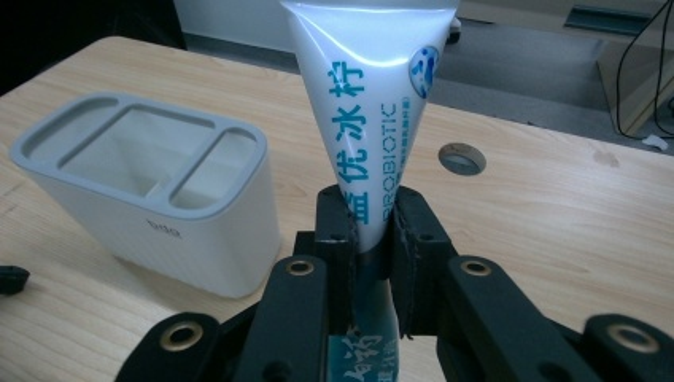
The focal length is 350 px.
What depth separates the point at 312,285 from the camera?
2.57 inches

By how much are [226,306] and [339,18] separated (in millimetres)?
240

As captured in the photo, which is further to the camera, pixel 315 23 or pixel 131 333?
pixel 131 333

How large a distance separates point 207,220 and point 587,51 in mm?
2075

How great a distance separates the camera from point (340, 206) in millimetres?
92

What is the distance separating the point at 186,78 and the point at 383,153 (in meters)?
0.45

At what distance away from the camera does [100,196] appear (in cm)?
18.8

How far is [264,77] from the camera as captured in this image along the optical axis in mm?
458

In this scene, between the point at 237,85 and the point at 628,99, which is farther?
the point at 628,99

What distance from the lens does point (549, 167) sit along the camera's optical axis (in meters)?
0.36

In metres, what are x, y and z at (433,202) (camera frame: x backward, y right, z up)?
(-0.327, 0.093, -0.010)

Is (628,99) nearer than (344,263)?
No

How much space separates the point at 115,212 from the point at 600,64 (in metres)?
1.95

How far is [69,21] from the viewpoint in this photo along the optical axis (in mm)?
1301

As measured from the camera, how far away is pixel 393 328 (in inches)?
4.06

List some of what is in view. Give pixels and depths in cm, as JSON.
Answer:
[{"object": "white toothpaste tube", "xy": [369, 102], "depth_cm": 7.4}]

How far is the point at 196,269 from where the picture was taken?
23.5 cm

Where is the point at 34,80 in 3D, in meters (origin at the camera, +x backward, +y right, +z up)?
(-0.449, -0.395, 0.146)
